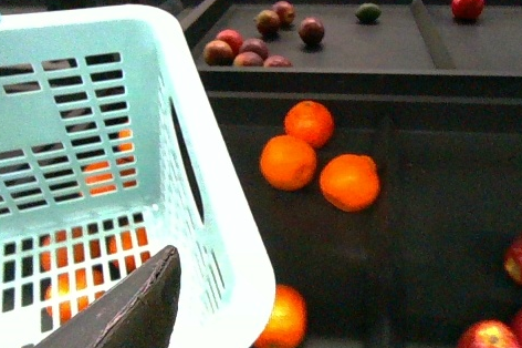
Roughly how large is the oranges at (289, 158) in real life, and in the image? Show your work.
Real size: about 9.2 cm
Endpoints: (281, 190), (295, 136)
Apparent size = sqrt((295 - 281)^2 + (190 - 136)^2) = 56 px
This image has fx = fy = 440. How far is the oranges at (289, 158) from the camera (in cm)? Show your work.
Distance = focal length * real size / apparent size = 440 * 9.2 / 56 = 72.3 cm
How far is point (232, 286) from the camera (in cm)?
19.7
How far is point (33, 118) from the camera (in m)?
0.343
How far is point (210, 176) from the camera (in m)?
0.237
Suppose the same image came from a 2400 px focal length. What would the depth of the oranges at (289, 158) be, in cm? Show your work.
Distance = focal length * real size / apparent size = 2400 * 9.2 / 56 = 394.3 cm
